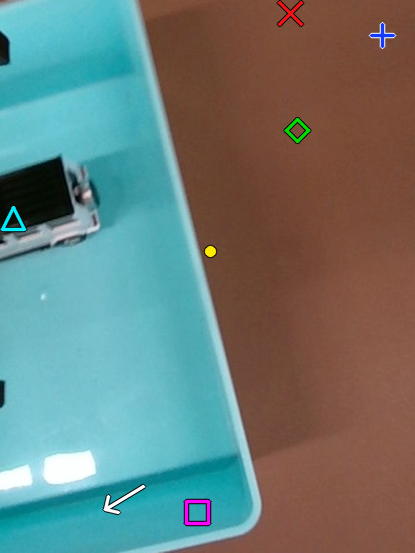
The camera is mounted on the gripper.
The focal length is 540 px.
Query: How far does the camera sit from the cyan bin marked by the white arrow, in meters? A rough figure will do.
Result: Approximately 0.35 m.
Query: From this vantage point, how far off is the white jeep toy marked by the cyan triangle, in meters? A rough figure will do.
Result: Approximately 0.34 m.
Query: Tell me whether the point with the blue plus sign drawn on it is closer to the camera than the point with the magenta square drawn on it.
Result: No.
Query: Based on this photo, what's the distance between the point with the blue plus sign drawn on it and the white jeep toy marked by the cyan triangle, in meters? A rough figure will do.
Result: Approximately 0.30 m.
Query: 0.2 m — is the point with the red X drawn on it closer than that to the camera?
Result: No.
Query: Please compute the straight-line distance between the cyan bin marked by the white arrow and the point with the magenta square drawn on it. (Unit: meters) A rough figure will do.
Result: Approximately 0.08 m.
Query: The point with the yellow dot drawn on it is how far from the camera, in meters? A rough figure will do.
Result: Approximately 0.39 m.
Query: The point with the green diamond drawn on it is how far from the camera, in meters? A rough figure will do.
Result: Approximately 0.39 m.
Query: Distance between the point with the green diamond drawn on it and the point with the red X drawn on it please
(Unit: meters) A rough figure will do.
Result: Approximately 0.09 m.
